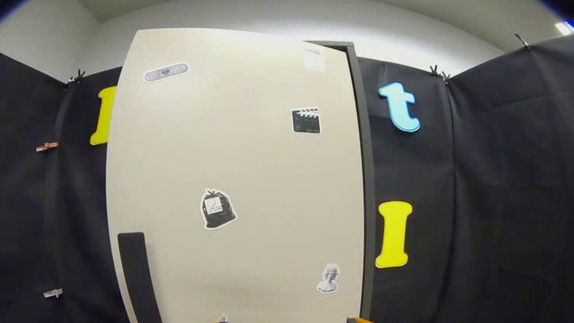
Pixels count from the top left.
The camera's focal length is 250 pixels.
Operator: Tell me if point column 360, row 117 is beyond 60 cm from the camera.
Robot: nope
Operator: Compute the depth of point column 289, row 211 in camera coordinates. Roughly is fine.
Robot: It's 32 cm away.
Operator: Answer this for the image: point column 343, row 56 closer to the camera than point column 258, row 230?
Robot: nope
Operator: Depth reading at point column 222, row 75? Roughly is fine.
Robot: Around 31 cm.
Operator: Of point column 161, row 275 and point column 78, row 285, which one is farther from the camera?
Robot: That's point column 78, row 285.
Operator: how far is point column 360, row 117 from point column 222, row 75 in real life
Roughly is fine.
Robot: 22 cm or so.
Operator: Kindly provide the distance between point column 343, row 56 and point column 258, row 230. Roughly is fine.
Robot: Best guess: 36 cm.
